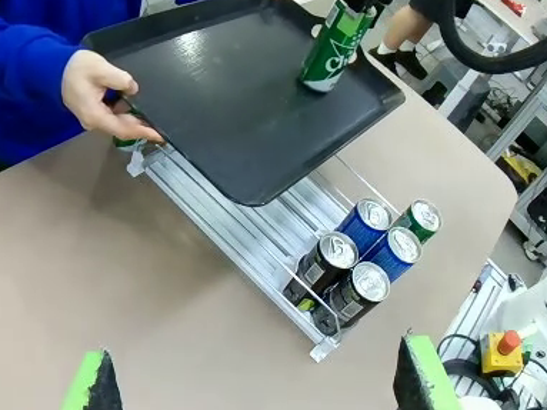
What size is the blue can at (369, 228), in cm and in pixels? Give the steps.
Real size: about 5.2 cm
Edge pixels: (351, 210), (380, 239)
Apparent size = sqrt((380 - 351)^2 + (239 - 210)^2) = 41 px
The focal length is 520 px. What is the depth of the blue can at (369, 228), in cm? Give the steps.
Distance from the camera = focal length * real size / apparent size = 520 * 5.2 / 41 = 66.0 cm
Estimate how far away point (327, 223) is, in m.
0.785
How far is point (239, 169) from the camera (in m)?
0.557
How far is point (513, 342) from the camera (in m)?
0.824
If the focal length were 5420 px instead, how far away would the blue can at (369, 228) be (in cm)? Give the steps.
Distance from the camera = focal length * real size / apparent size = 5420 * 5.2 / 41 = 687.4 cm
